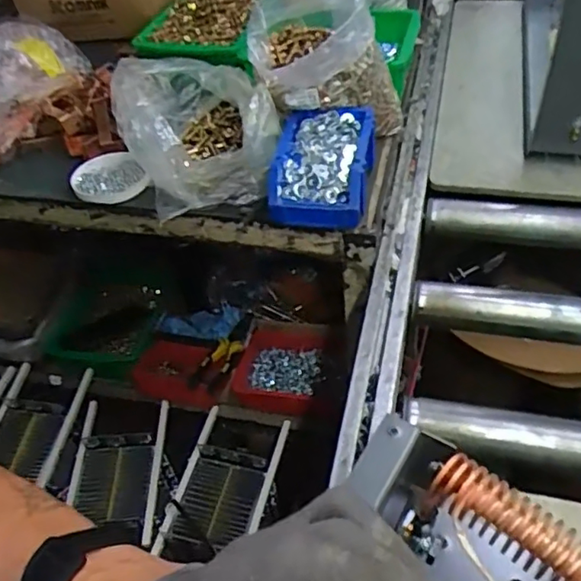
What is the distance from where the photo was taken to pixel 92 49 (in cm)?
103.8

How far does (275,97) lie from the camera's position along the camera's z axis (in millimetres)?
682

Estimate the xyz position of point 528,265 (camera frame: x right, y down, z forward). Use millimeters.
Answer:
(370, -39, 907)

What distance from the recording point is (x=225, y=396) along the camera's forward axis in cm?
96.8

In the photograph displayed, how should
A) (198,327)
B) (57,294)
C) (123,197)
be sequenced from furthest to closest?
(57,294) → (198,327) → (123,197)

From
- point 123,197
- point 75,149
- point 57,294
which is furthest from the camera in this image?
point 57,294

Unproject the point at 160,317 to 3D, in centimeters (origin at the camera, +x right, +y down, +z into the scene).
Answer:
(-23.6, 4.9, 105.6)

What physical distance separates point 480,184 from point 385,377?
12.58 inches

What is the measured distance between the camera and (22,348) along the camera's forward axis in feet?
3.325

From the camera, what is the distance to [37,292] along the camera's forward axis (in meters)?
1.162

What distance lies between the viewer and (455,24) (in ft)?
3.376

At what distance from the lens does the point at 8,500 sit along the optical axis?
368 mm

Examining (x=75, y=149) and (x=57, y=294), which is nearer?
(x=75, y=149)

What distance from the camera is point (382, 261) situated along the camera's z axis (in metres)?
0.638

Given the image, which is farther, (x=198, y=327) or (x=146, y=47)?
(x=198, y=327)

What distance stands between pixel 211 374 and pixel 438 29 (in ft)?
2.321

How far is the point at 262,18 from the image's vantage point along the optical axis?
27.64 inches

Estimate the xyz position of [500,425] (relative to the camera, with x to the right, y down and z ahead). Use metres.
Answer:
(0.186, 0.120, 0.515)

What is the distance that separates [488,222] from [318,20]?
0.334 meters

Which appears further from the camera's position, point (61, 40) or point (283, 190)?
point (61, 40)

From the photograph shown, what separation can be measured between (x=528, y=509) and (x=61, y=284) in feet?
3.447

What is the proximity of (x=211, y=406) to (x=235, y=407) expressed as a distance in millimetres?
42

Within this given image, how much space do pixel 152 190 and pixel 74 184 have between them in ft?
0.317
